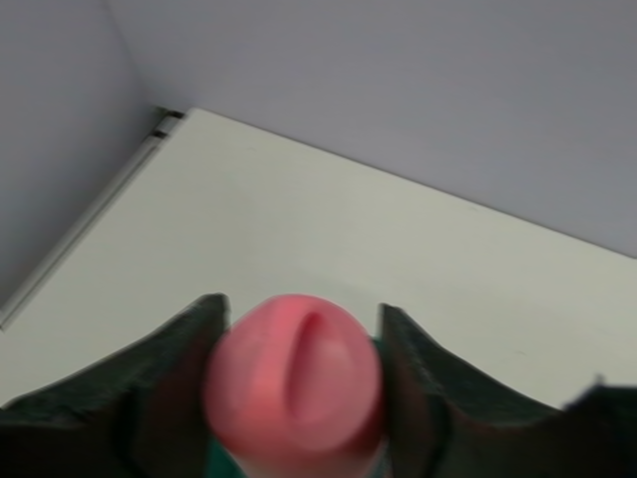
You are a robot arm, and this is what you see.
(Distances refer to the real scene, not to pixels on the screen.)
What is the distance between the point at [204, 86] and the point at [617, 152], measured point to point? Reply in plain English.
As the crow flies, the point at [204, 86] to the point at [617, 152] is 0.339 meters.
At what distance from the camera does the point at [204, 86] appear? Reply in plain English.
The point at [204, 86] appears at a camera distance of 0.473 meters.
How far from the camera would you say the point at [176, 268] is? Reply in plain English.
From where the picture was taken, the point at [176, 268] is about 0.406 meters away.
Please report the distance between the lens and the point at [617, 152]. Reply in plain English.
The point at [617, 152] has a depth from the camera of 0.321 meters.
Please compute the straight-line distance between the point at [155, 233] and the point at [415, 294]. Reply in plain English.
The distance separating the point at [155, 233] and the point at [415, 294] is roughly 0.217 meters.
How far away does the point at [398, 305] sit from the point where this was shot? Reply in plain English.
The estimated depth of the point at [398, 305] from the camera is 0.373 meters.
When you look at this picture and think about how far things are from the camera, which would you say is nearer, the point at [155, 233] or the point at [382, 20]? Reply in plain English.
Between the point at [155, 233] and the point at [382, 20], the one closer to the camera is the point at [382, 20].
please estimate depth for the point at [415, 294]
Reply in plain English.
In camera coordinates, the point at [415, 294] has a depth of 0.376 meters.
